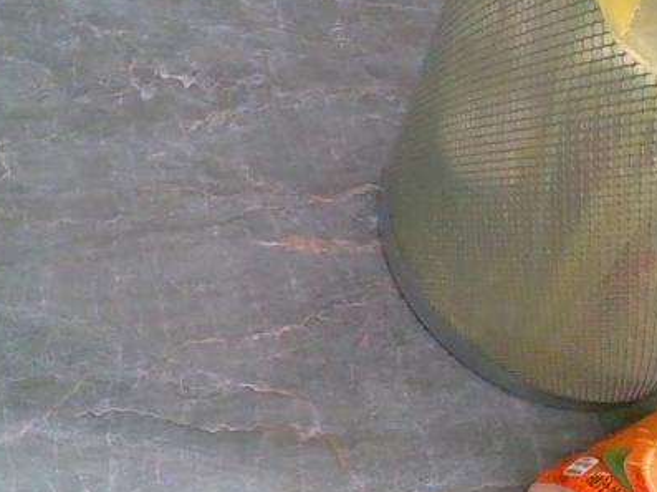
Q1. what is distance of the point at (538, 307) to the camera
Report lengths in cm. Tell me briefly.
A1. About 26.6cm from the camera.

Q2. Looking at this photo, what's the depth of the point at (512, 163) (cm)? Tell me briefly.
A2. Its depth is about 24.1cm.

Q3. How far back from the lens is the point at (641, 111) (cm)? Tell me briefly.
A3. Approximately 18.7cm.

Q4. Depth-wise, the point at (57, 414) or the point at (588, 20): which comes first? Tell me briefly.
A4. I'd say the point at (588, 20).

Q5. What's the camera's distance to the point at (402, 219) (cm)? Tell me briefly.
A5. Approximately 33.2cm.

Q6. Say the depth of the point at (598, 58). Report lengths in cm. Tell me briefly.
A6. Maybe 19.3cm.

